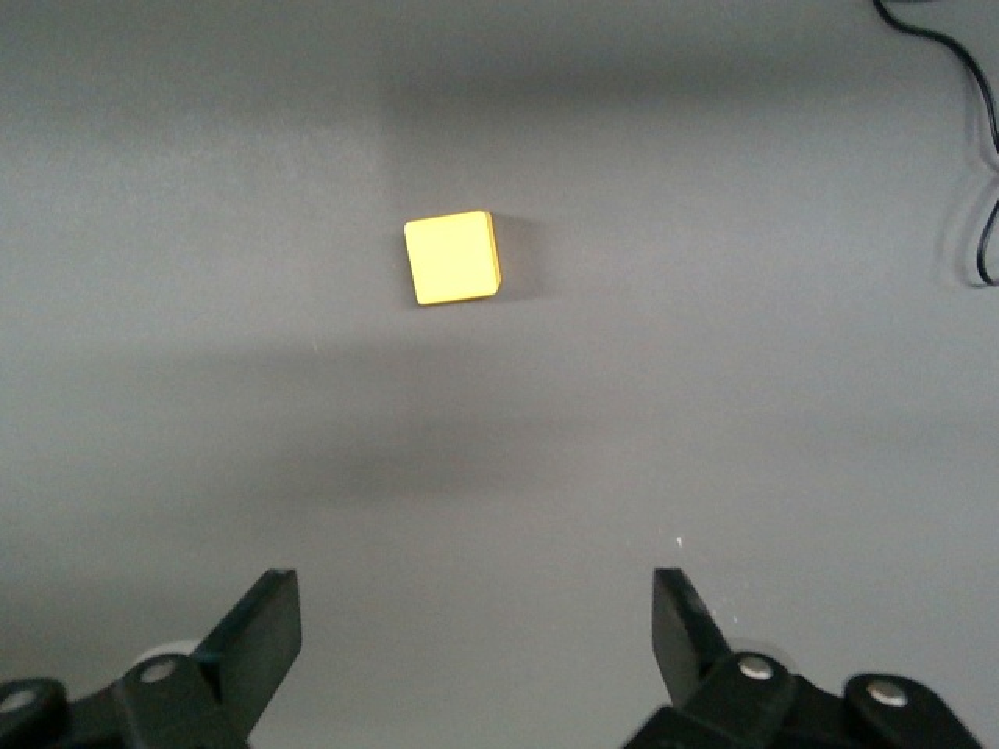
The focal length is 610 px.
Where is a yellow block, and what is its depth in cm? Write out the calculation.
Location: (453, 248)
Edge pixels: (447, 215), (460, 300)
Apparent span = sqrt((460 - 447)**2 + (300 - 215)**2) = 86 px
Actual span ~ 5.1 cm
Distance from the camera = focal length * actual span / apparent span = 610 * 5.1 / 86 = 36.2 cm
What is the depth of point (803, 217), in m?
0.397
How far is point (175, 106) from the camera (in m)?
0.394
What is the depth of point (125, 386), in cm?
44.6
